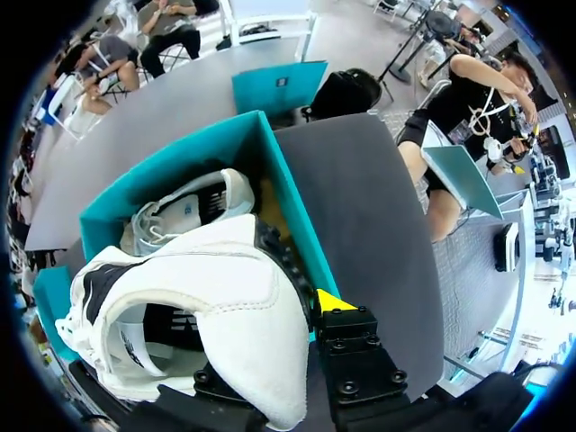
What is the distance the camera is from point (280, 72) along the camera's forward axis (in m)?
0.611

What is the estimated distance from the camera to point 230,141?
24.9 cm

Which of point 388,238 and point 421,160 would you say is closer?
point 388,238

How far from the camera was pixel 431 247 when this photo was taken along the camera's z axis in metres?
0.402

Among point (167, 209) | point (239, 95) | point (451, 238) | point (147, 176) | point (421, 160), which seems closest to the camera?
point (147, 176)

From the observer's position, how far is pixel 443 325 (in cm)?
39.8

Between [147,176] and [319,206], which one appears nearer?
[147,176]

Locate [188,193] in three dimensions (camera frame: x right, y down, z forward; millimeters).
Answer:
(-175, -43, 255)

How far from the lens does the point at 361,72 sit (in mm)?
855

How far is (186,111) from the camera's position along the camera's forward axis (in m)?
0.719

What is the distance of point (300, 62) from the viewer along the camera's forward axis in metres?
0.592

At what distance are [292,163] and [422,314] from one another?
499 mm

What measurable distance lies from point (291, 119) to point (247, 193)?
0.981 metres

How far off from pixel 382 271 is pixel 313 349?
0.225m

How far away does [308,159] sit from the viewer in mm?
369

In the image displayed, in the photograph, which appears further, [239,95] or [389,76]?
[389,76]

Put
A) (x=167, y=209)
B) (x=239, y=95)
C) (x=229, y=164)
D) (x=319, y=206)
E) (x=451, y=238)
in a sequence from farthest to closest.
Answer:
(x=451, y=238)
(x=239, y=95)
(x=319, y=206)
(x=229, y=164)
(x=167, y=209)

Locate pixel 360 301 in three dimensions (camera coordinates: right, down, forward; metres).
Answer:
(0.125, 0.167, 0.359)

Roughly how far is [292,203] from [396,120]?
1.657 m

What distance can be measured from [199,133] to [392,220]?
398mm

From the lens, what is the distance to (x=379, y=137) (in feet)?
1.319

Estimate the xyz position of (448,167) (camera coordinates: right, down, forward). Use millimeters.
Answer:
(550, -199, 526)

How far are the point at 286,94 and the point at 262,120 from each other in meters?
0.776
